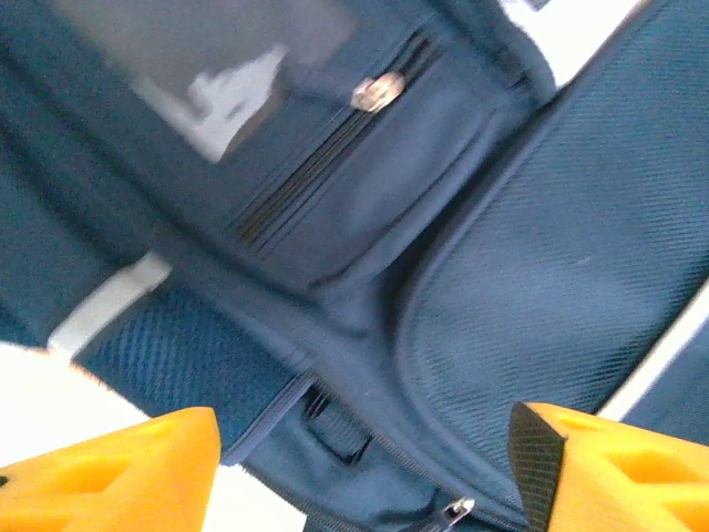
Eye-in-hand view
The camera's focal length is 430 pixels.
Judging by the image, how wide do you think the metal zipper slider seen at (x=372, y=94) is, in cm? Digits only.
1.3
